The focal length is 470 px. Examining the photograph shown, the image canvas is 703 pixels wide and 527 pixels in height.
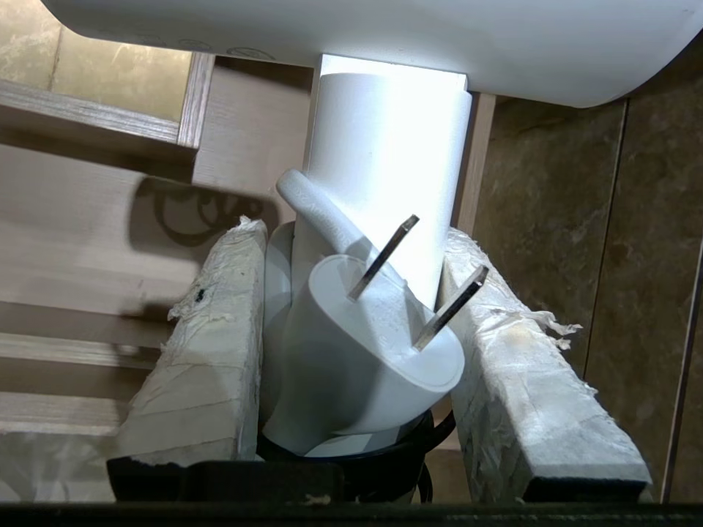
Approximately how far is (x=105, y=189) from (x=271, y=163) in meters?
0.17

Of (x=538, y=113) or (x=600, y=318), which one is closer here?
(x=600, y=318)

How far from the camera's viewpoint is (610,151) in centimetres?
46.8

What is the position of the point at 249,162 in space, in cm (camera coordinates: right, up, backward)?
(-11.0, 10.9, -50.0)

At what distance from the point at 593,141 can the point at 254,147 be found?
1.128 ft

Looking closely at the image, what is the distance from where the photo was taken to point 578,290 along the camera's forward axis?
47.7cm

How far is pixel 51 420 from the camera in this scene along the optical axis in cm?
27.2

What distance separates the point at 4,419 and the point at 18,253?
0.22 m

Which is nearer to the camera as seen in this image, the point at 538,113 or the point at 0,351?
the point at 0,351

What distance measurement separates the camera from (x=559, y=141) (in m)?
0.53

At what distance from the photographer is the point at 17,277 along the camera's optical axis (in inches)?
16.50

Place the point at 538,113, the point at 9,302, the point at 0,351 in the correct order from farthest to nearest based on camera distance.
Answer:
the point at 538,113
the point at 9,302
the point at 0,351

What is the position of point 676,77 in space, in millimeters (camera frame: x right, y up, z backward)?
(274, 158, -422)

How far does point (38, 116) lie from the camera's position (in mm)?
330

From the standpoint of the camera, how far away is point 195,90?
1.190 feet

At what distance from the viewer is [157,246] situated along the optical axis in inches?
18.40

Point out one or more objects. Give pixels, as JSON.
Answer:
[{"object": "white plug", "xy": [366, 351]}]

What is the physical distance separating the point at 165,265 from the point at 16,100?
0.20 meters
